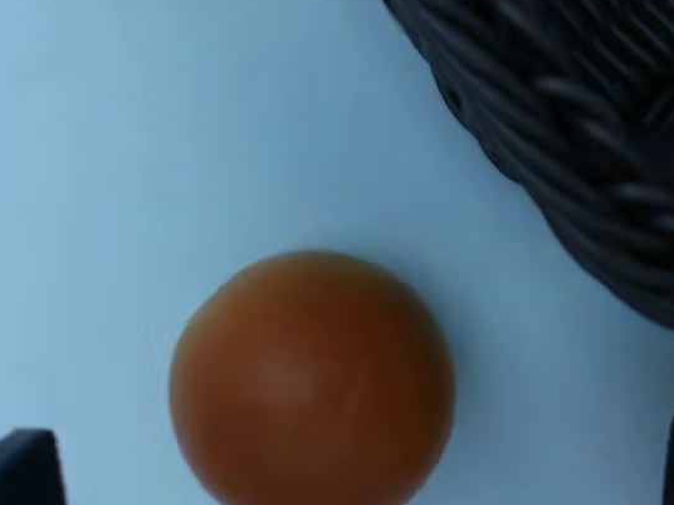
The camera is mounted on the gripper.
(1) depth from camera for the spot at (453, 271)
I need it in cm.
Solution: Around 21.2 cm
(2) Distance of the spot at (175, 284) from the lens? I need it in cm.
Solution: Around 21.0 cm
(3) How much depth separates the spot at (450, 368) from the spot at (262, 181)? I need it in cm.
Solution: Around 2.8 cm
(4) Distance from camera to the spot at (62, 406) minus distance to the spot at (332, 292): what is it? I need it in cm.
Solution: Around 4.1 cm
